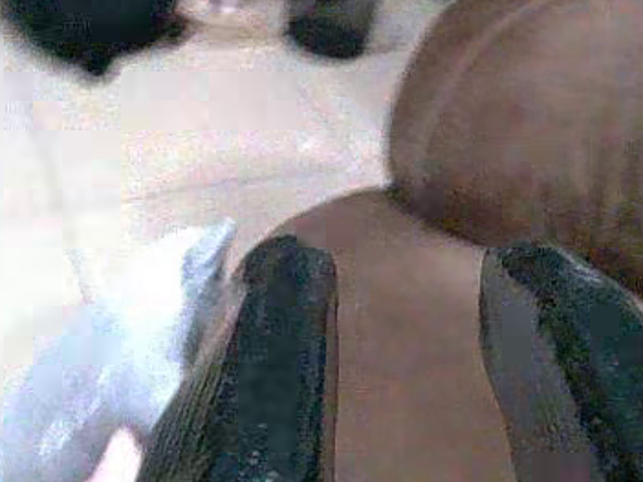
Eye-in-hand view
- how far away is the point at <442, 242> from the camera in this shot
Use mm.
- 730 mm.
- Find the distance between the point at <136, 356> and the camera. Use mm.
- 641 mm.
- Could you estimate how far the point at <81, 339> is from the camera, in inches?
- 28 in.
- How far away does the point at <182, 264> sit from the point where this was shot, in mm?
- 717 mm.
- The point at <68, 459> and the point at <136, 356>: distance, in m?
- 0.13 m.
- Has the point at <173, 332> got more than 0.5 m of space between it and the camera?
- Yes.
